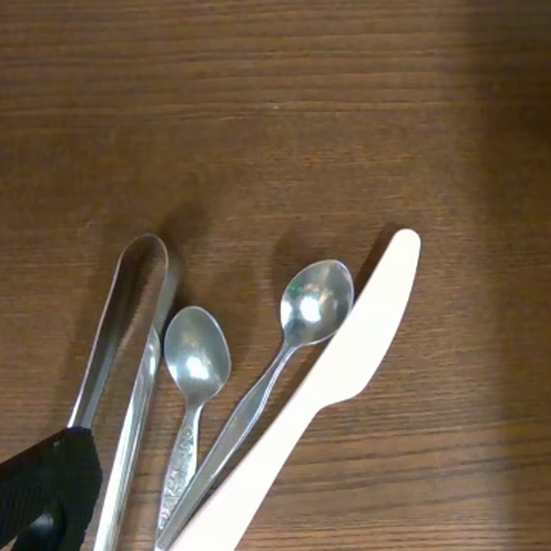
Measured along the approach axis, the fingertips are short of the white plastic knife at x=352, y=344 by 104mm.
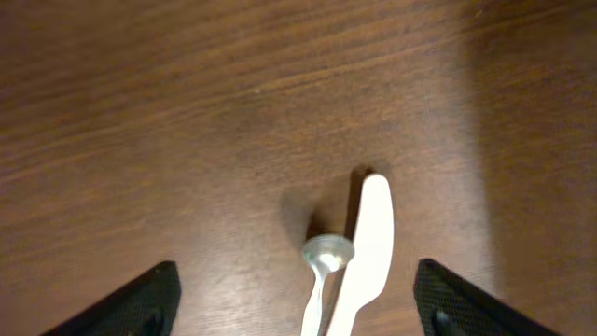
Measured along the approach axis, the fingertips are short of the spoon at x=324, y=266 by 47mm.
